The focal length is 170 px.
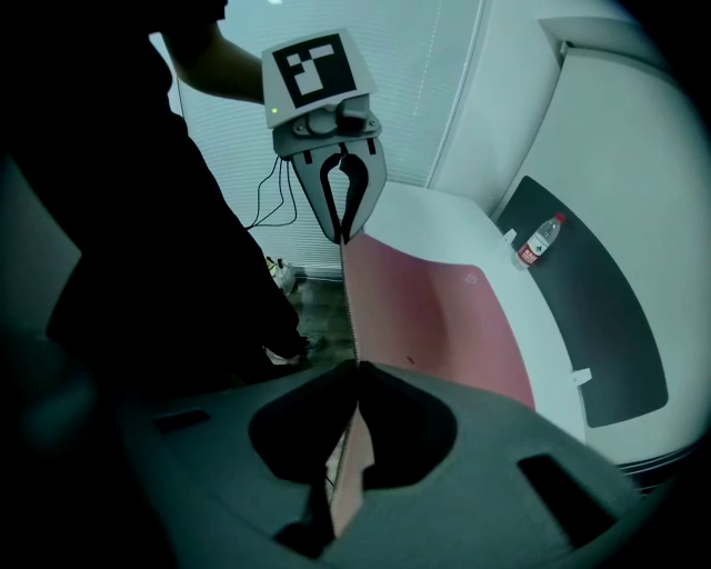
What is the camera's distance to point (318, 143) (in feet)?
0.429

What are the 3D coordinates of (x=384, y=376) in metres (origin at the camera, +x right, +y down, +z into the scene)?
(0.015, 0.053, 0.084)

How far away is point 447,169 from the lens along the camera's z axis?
25.39 inches

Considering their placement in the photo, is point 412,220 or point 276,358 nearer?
point 412,220

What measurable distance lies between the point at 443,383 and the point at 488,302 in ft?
1.273

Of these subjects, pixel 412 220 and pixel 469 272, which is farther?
pixel 412 220

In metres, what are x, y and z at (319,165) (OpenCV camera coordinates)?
(-0.036, -0.112, 0.142)

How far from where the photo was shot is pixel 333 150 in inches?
5.43

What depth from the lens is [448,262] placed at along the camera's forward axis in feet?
1.356

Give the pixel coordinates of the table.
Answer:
(433,312)

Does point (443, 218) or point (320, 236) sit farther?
point (320, 236)

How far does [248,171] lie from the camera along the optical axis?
671mm

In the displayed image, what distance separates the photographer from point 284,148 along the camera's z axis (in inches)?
4.99

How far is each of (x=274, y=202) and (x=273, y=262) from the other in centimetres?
40.9

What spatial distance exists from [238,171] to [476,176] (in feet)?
3.891

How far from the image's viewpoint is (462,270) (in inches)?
15.58

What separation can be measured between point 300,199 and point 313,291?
669 millimetres

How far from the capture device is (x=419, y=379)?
0.240ft
